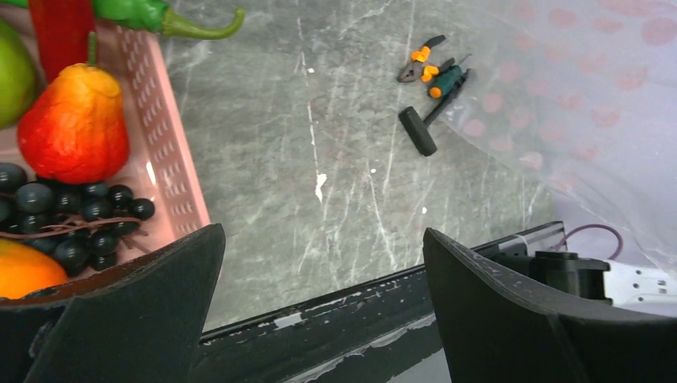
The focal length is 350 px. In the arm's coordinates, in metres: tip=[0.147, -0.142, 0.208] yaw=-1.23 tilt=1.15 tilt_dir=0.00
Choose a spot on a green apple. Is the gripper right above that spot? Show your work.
Green apple: pixel (17, 69)
Where the gripper would land: (195, 238)
Offset right in the picture ≈ -0.123 m
Offset up in the picture ≈ 0.095 m
Picture right, in the arm's axes = (cos(yaw), sin(yaw)) = (cos(-1.23), sin(-1.23)) = (0.334, -0.942)
Picture up, in the arm's axes = (-sin(yaw), cos(yaw)) = (0.942, 0.334)
Move = offset right × picture right + offset up × picture up = -0.123 × (0.334, -0.942) + 0.095 × (0.942, 0.334) = (0.048, 0.148) m
Target = tip + move = (0.147, -0.142) + (0.048, 0.148) = (0.195, 0.006) m
Distance to move = √(0.048² + 0.148²) = 0.156 m
Lined up (within 0.02 m)? 0.156 ≥ 0.02, so no
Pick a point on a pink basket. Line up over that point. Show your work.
Pink basket: pixel (158, 173)
Where the gripper would land: (195, 238)
Offset right in the picture ≈ -0.037 m
Offset up in the picture ≈ 0.052 m
Picture right, in the arm's axes = (cos(yaw), sin(yaw)) = (cos(-1.23), sin(-1.23)) = (0.334, -0.942)
Picture up, in the arm's axes = (-sin(yaw), cos(yaw)) = (0.942, 0.334)
Move = offset right × picture right + offset up × picture up = -0.037 × (0.334, -0.942) + 0.052 × (0.942, 0.334) = (0.037, 0.052) m
Target = tip + move = (0.147, -0.142) + (0.037, 0.052) = (0.184, -0.090) m
Distance to move = √(0.037² + 0.052²) = 0.064 m
Lined up already (within 0.02 m)? 0.064 ≥ 0.02, so no
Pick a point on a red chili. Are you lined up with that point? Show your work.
Red chili: pixel (62, 17)
Where the gripper would land: (195, 238)
Offset right in the picture ≈ -0.105 m
Offset up in the picture ≈ 0.118 m
Picture right, in the arm's axes = (cos(yaw), sin(yaw)) = (cos(-1.23), sin(-1.23)) = (0.334, -0.942)
Picture up, in the arm's axes = (-sin(yaw), cos(yaw)) = (0.942, 0.334)
Move = offset right × picture right + offset up × picture up = -0.105 × (0.334, -0.942) + 0.118 × (0.942, 0.334) = (0.076, 0.138) m
Target = tip + move = (0.147, -0.142) + (0.076, 0.138) = (0.223, -0.004) m
Distance to move = √(0.076² + 0.138²) = 0.158 m
Lined up (within 0.02 m)? 0.158 ≥ 0.02, so no
